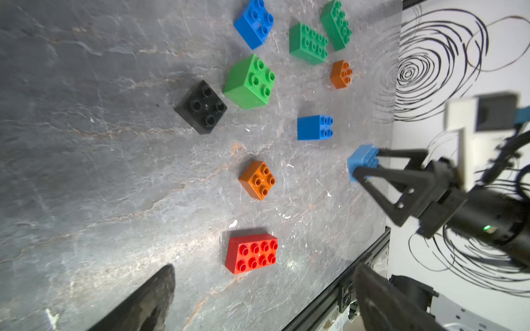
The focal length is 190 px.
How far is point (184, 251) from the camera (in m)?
0.180
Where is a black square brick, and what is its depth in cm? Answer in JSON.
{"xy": [201, 107], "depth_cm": 15.5}
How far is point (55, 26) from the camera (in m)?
0.115
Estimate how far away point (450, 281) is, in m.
0.580
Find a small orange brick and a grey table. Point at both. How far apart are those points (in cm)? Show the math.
Small orange brick: at (341, 73), depth ≈ 32.6 cm
Grey table: at (86, 171), depth ≈ 12.9 cm
Gap across the image ≈ 30.5 cm
Depth gap = 32.6 − 12.9 = 19.7 cm
Total distance = √(gap across the image² + depth gap²) = √(30.5² + 19.7²) = 36.3 cm
